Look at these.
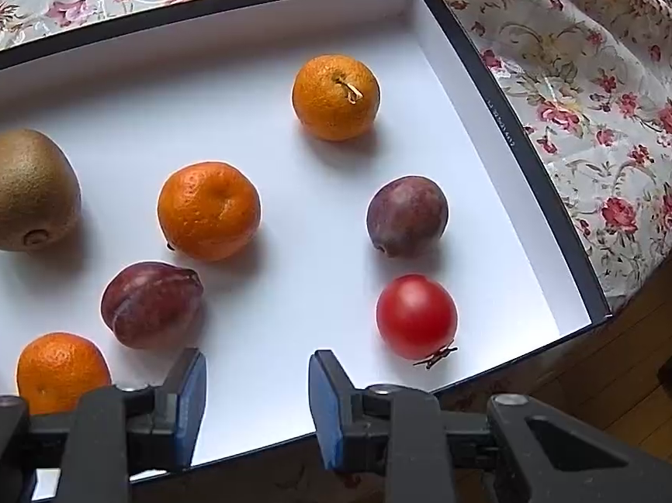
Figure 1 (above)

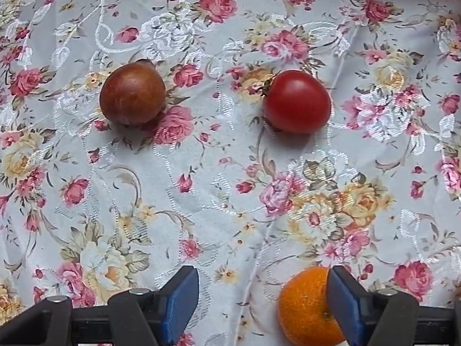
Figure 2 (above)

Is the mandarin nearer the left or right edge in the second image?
right
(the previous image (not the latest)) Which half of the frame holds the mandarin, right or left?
left
